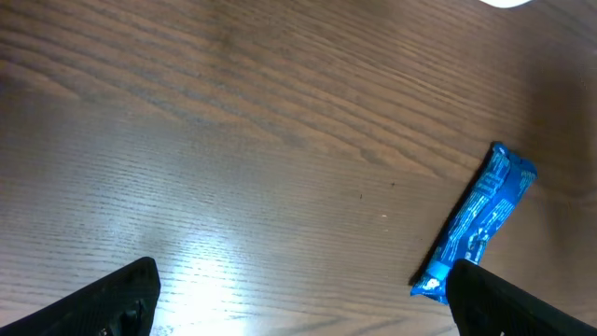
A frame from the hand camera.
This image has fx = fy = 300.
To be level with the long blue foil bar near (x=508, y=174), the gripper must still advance 9.1 in.
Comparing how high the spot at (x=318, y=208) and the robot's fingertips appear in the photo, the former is higher.
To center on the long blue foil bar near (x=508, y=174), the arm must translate right.
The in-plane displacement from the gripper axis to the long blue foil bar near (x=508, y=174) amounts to 9.2 in right and 3.2 in down.
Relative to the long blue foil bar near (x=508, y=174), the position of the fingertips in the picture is lower.
